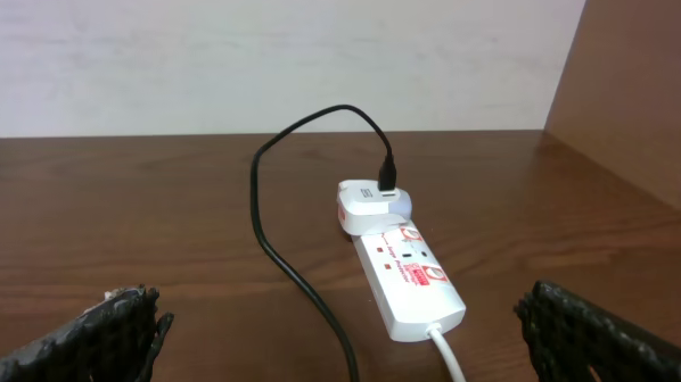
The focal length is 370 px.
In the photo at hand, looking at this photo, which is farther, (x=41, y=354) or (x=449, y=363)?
(x=449, y=363)

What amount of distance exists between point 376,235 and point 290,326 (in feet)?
0.39

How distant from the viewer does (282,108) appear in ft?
1.98

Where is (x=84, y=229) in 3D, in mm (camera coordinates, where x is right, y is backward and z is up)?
(-264, -372, -39)

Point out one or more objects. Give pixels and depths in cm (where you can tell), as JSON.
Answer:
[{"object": "white cord", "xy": [449, 364]}, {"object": "white adapter", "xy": [371, 201], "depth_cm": 34.8}]

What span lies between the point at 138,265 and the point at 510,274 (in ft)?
1.16

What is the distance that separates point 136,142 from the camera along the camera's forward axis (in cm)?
55.1

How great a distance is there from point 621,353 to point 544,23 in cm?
70.0

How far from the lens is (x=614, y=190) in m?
0.53

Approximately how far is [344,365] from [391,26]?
1.621ft

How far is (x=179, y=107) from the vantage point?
566 millimetres

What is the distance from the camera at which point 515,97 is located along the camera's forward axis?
685 mm

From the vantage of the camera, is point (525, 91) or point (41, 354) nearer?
point (41, 354)

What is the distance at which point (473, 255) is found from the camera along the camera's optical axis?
1.259 ft

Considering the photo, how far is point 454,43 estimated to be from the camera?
1.991 ft

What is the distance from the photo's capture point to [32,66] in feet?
1.62

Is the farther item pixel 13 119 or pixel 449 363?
pixel 13 119

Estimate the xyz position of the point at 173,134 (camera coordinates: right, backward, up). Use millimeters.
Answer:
(-269, -585, 91)
